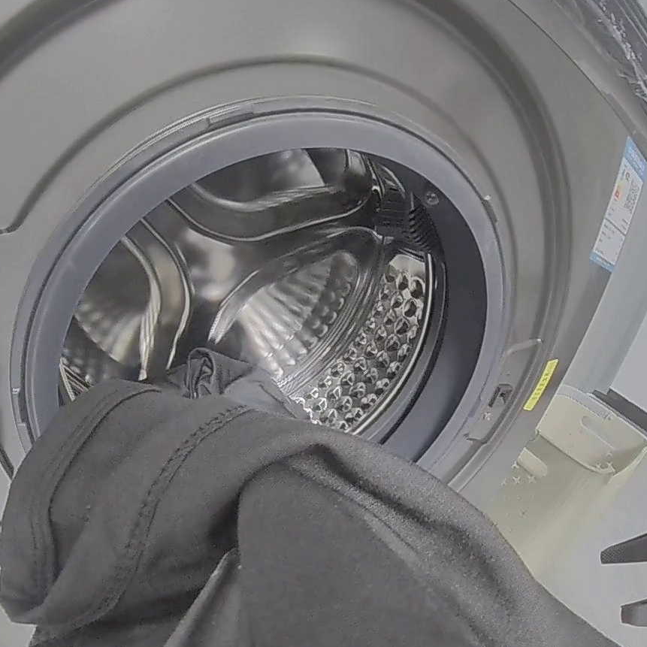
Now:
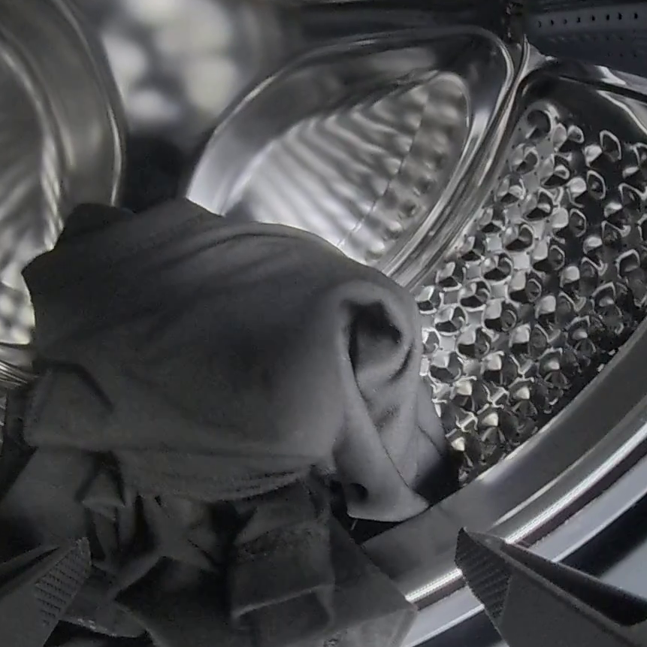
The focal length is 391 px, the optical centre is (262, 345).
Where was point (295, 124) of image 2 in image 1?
[263, 286]
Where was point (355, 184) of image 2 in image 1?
[296, 311]
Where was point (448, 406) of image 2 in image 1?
[349, 425]
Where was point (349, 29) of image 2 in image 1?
[288, 244]
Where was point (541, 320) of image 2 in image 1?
[392, 376]
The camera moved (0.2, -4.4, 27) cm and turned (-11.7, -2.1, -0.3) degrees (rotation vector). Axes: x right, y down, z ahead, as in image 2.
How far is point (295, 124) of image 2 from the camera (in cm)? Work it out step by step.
In image 1: (263, 286)
Lens distortion: too large to triangulate
Estimated depth ≈ 20.9 cm
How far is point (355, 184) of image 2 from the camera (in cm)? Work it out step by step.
In image 1: (296, 311)
Lens distortion: too large to triangulate
Estimated depth ≈ 26.8 cm
